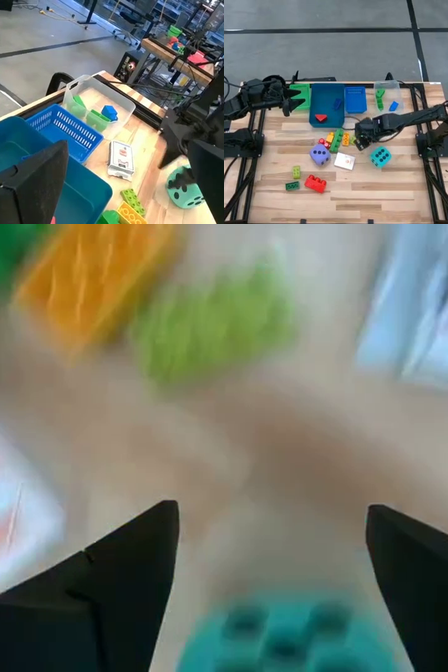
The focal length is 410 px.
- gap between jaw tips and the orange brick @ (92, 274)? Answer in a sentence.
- From the fingertips, the distance to the orange brick @ (92, 274) comes to 112 mm.
